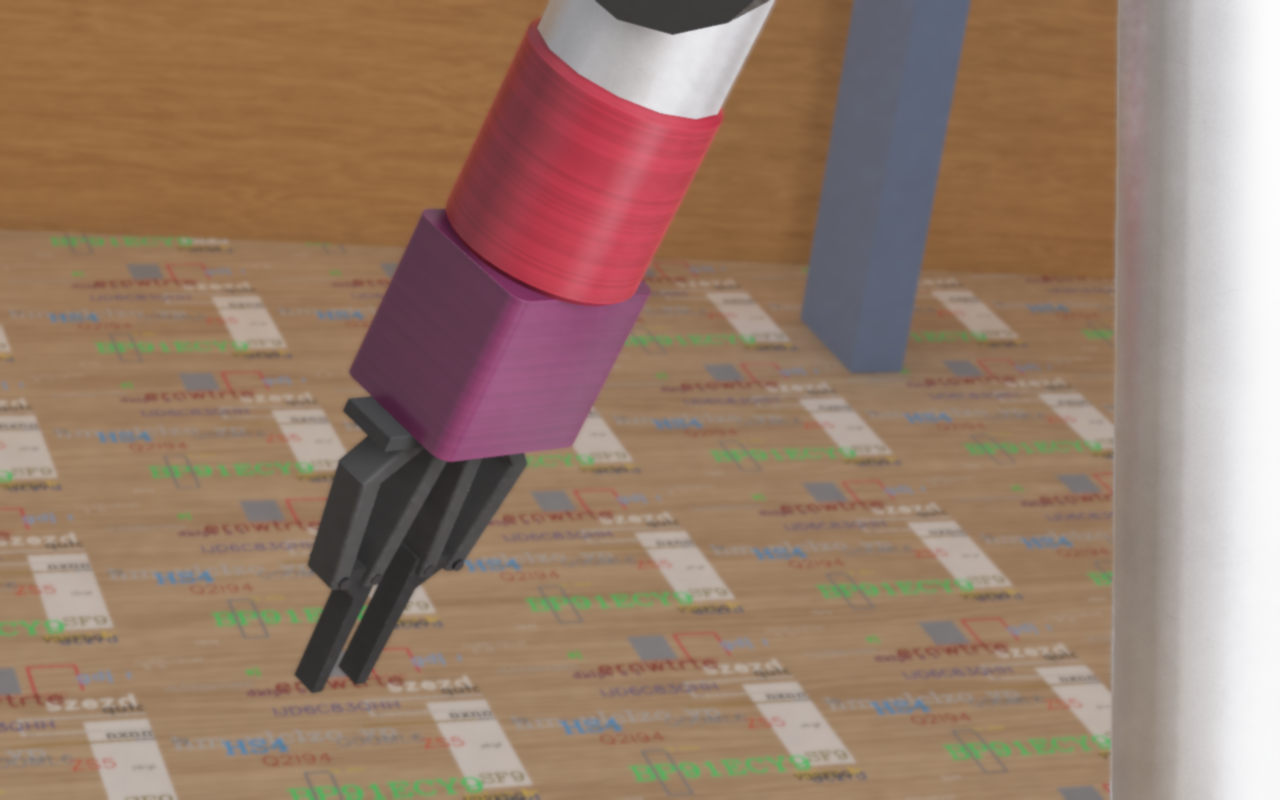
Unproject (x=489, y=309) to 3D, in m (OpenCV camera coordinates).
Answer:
(-0.048, -0.029, 0.956)

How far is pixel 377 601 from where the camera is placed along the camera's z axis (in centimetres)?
105.6

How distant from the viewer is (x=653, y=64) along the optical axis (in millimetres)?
924

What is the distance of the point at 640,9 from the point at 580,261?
0.089m

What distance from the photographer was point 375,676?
3.203m

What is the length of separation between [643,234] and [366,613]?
0.191 meters

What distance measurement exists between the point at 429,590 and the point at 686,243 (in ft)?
3.830

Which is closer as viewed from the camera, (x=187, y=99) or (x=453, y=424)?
(x=453, y=424)

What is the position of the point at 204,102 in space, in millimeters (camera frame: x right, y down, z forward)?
(-603, -412, 4180)

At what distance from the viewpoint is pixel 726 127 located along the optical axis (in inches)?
171.89

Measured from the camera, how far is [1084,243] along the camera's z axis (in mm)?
4576

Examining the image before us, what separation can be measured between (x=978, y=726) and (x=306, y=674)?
229.7 cm

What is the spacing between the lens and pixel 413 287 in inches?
38.44

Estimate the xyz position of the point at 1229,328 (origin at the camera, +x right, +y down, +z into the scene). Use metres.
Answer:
(0.166, -0.020, 0.848)

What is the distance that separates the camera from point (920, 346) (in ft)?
13.970

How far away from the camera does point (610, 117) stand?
92.9 centimetres

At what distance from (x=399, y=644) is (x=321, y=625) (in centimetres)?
224.4

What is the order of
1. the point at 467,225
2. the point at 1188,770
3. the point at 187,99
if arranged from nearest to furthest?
the point at 1188,770
the point at 467,225
the point at 187,99

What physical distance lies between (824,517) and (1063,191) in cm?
102.6

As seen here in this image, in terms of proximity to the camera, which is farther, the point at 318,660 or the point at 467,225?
the point at 318,660

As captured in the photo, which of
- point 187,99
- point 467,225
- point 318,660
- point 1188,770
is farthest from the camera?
point 187,99

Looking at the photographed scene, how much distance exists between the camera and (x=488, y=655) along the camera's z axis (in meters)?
3.278

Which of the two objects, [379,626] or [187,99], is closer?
[379,626]
